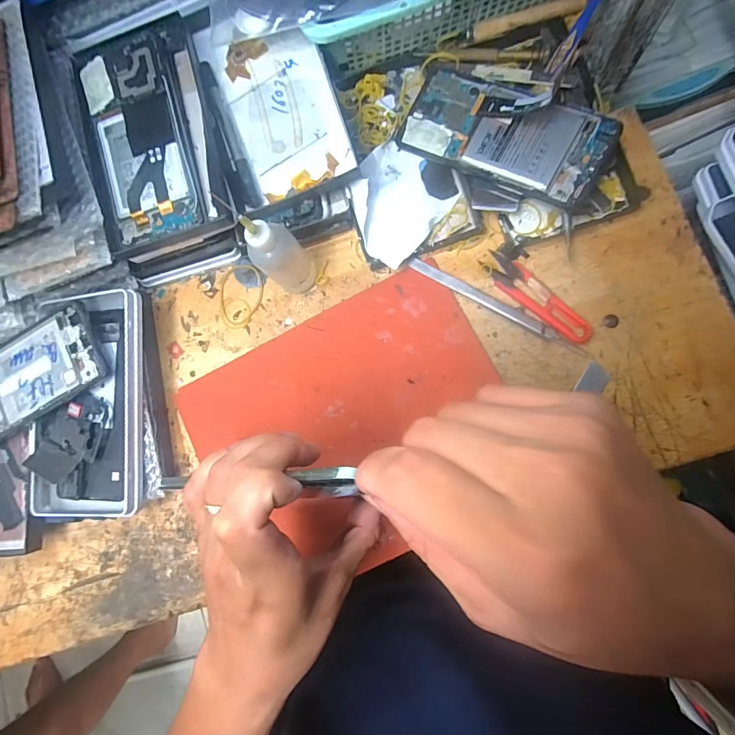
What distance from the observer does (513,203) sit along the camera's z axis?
328 millimetres

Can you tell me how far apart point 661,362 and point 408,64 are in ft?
1.067

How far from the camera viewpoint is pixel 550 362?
0.331 m

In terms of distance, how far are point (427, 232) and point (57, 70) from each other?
1.049 feet

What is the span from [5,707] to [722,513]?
1.530 meters

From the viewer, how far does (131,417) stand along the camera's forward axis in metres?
0.328

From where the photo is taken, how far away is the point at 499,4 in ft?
1.098

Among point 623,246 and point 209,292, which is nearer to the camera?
point 623,246

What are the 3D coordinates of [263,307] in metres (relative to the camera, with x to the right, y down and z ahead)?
(-0.092, -0.053, 0.371)

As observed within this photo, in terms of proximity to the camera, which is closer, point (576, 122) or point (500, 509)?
point (500, 509)

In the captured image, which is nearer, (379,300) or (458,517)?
(458,517)

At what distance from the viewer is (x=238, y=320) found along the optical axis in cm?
37.2

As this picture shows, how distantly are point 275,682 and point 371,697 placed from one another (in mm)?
100

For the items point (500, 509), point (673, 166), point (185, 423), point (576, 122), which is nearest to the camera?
point (500, 509)

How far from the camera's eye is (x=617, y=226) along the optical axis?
33.3 cm

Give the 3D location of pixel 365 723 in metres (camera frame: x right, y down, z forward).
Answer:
(-0.001, 0.229, 0.268)

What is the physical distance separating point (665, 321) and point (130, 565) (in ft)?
1.573

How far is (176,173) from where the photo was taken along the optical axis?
1.037 feet

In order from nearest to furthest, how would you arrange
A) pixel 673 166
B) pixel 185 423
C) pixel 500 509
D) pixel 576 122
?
1. pixel 500 509
2. pixel 576 122
3. pixel 185 423
4. pixel 673 166

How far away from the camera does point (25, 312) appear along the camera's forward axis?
34.9 cm

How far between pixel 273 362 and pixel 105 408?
0.142 meters

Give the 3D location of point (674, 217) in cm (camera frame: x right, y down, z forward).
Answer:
(24.0, -11.8, 32.6)

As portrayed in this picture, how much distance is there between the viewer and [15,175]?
0.858ft
